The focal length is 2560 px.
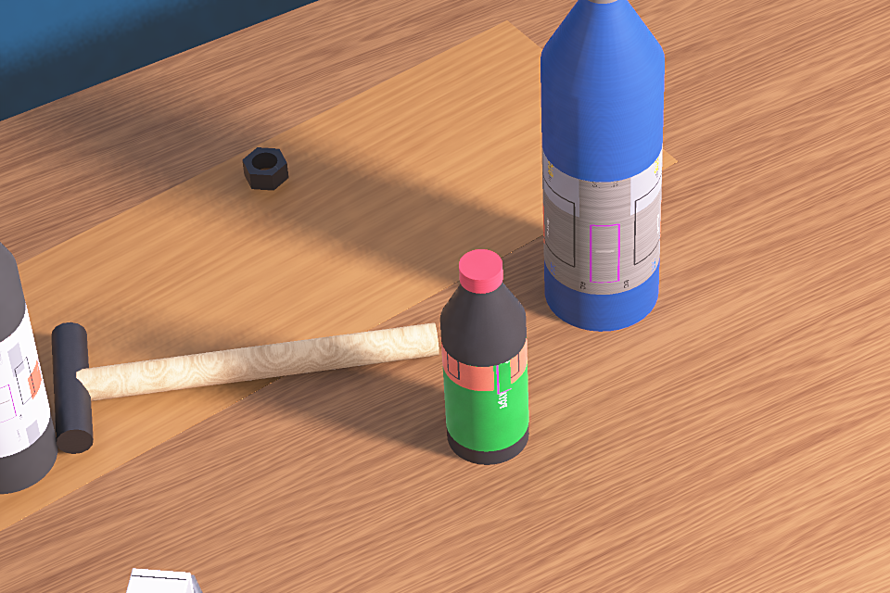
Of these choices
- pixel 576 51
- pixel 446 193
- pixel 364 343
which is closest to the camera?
pixel 576 51

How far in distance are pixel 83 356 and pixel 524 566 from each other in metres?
0.38

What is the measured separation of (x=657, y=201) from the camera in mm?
1885

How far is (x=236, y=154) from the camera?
6.903 feet

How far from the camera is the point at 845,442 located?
73.16 inches

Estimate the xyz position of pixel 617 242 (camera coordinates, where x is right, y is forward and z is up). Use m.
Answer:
(0.127, 1.880, 0.040)

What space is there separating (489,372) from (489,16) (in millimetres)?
521

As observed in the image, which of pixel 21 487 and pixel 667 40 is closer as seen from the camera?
pixel 21 487

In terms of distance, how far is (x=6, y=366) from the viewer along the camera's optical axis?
1.77 metres

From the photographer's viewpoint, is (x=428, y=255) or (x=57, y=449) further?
(x=428, y=255)

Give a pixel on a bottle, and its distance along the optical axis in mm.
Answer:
(485, 364), 1781 mm

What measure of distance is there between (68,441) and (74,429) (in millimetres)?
14

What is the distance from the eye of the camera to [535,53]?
217.8 cm

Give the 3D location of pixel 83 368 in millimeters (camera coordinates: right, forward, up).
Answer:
(-270, 1911, -54)

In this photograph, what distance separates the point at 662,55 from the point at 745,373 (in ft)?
0.85

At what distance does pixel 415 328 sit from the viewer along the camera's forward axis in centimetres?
192.0

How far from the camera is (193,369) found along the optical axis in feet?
6.25

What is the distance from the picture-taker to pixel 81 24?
2.49m
